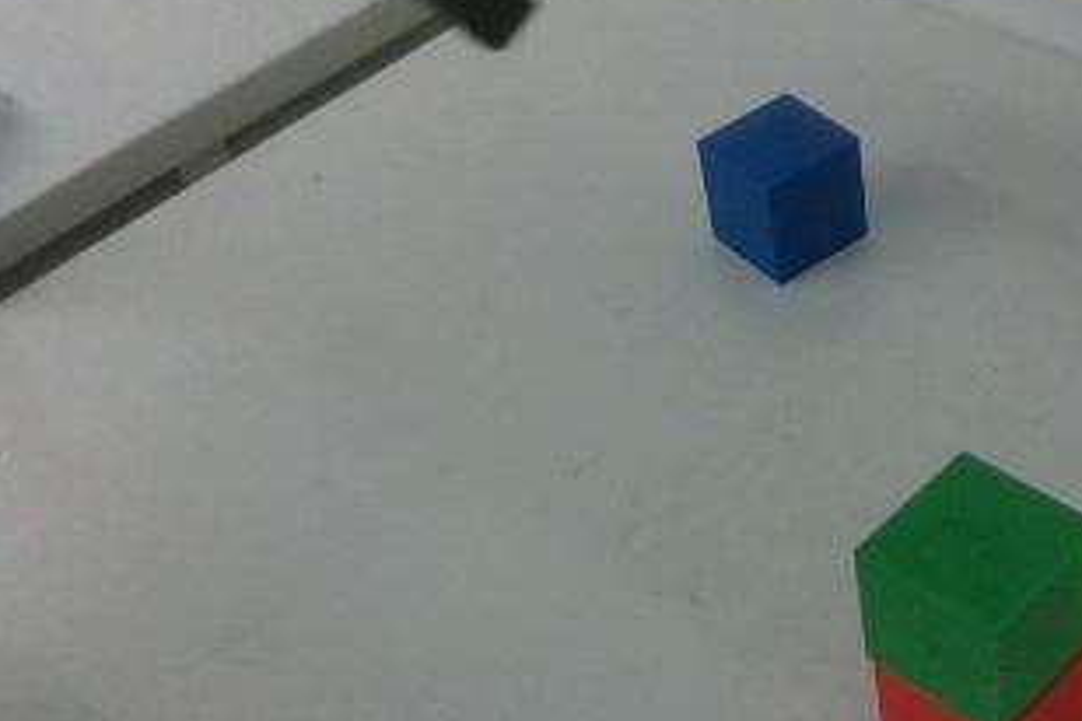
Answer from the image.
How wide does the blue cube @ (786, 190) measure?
My estimate is 7.5 cm.
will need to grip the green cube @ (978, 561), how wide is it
Somewhere near 6.6 cm.
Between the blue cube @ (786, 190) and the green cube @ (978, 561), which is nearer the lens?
The green cube is nearer.
